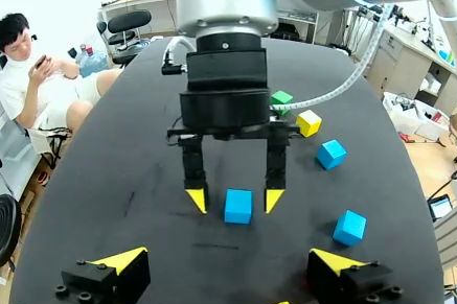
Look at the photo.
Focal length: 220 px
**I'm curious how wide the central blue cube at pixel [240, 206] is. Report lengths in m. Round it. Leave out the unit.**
0.03

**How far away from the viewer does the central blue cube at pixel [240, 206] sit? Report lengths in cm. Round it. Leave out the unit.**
25

